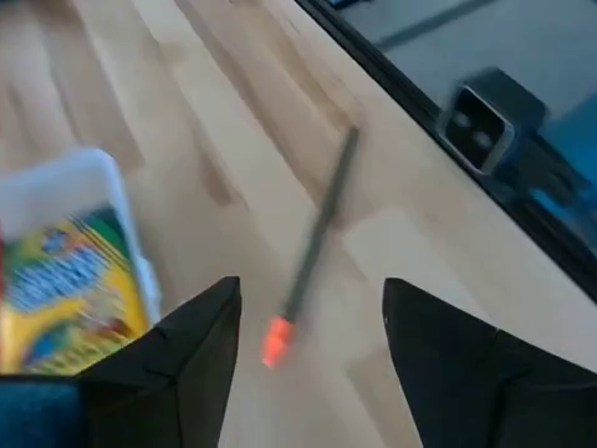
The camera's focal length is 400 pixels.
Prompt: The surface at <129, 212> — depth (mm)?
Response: 269mm

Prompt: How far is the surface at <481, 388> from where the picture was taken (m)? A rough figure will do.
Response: 0.07m

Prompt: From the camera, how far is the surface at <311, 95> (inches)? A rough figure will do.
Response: 12in

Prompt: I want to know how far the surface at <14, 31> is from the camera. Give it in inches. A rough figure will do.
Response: 15in

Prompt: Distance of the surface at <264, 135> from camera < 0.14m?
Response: no

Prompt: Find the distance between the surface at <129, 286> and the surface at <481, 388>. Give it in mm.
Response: 184mm

